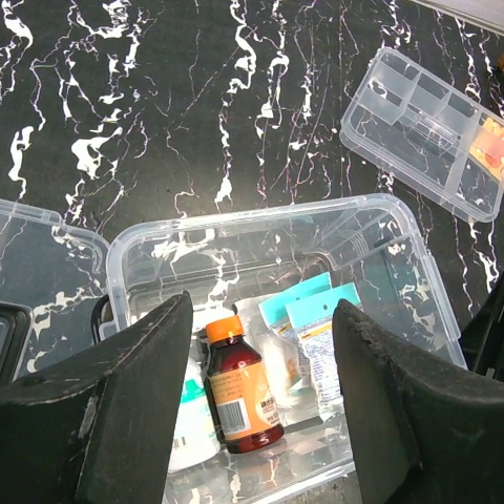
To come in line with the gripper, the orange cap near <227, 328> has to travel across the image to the right.
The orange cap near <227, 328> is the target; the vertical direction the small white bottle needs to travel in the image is up.
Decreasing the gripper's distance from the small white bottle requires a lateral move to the left.
